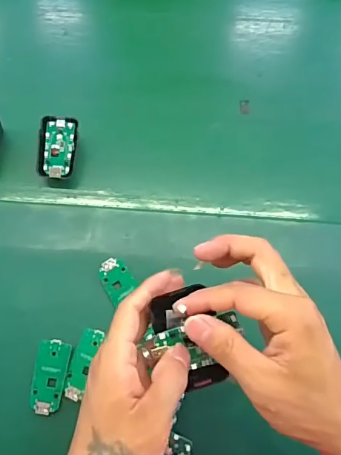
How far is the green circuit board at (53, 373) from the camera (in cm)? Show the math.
Opposite edges: (57, 339), (41, 416)
True size ~ 7.5 cm
Size in the image = sqrt((57 - 41)**2 + (416 - 339)**2) = 79 px
Focal length ~ 420 px
Distance from the camera = focal length * true size / size in the image = 420 * 7.5 / 79 = 39.9 cm
